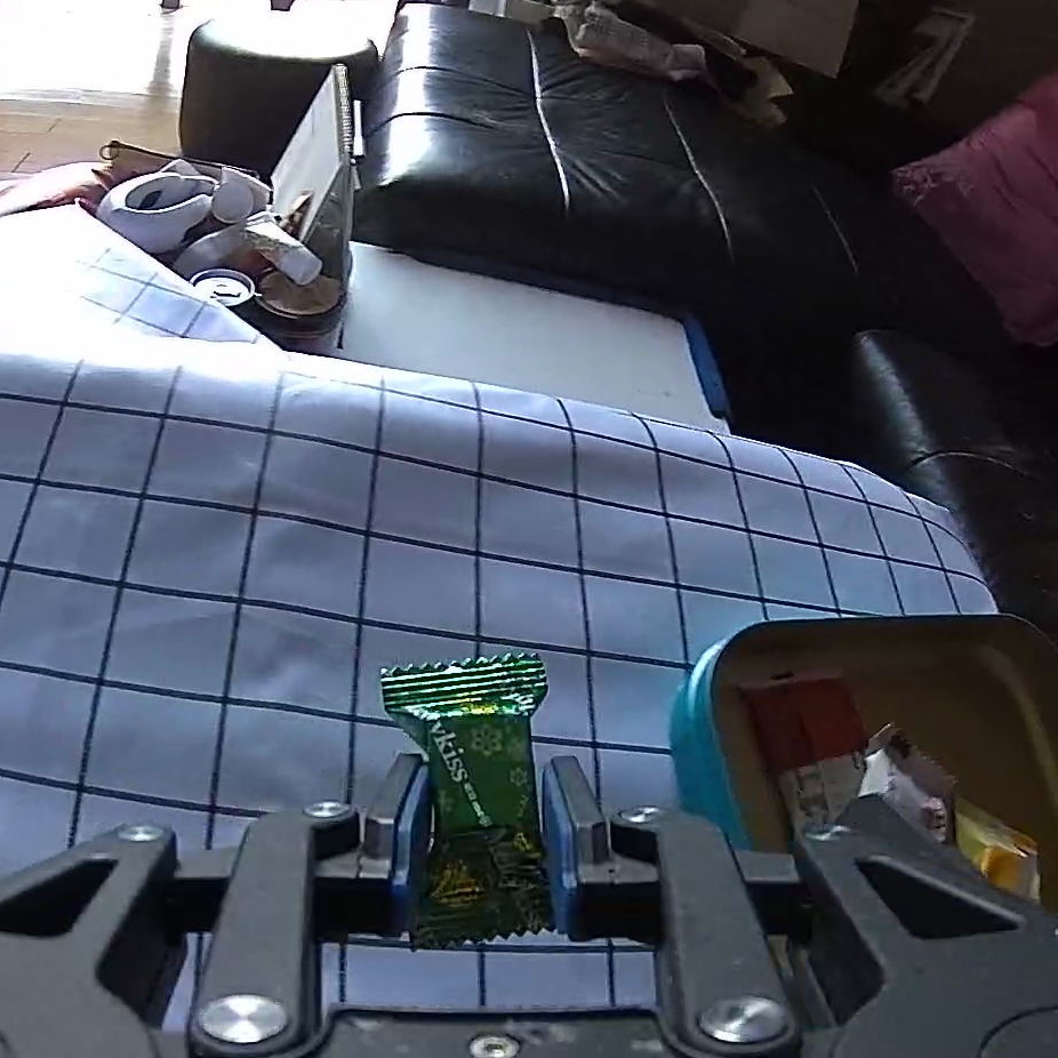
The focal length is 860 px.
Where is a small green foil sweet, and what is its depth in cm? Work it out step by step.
Pixel: (466, 712)
Endpoints: (461, 660), (495, 937)
Apparent size = sqrt((495 - 461)**2 + (937 - 660)**2) = 279 px
Actual size ~ 4.8 cm
Depth = focal length * actual size / apparent size = 860 * 4.8 / 279 = 14.8 cm
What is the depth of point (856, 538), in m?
0.385
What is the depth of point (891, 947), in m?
0.068
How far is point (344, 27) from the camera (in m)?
1.556
